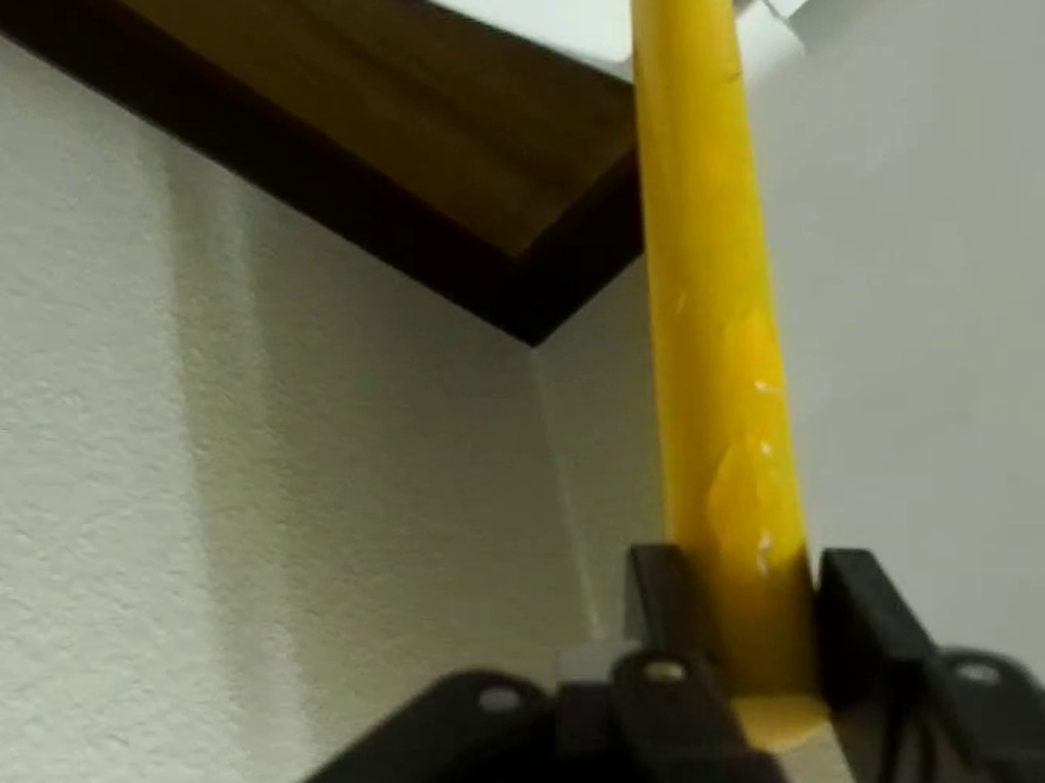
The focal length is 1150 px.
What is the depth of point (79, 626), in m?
0.537
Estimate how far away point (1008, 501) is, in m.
0.340
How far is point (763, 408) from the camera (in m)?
0.178
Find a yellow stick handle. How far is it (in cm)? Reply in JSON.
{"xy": [719, 378], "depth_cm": 18.0}
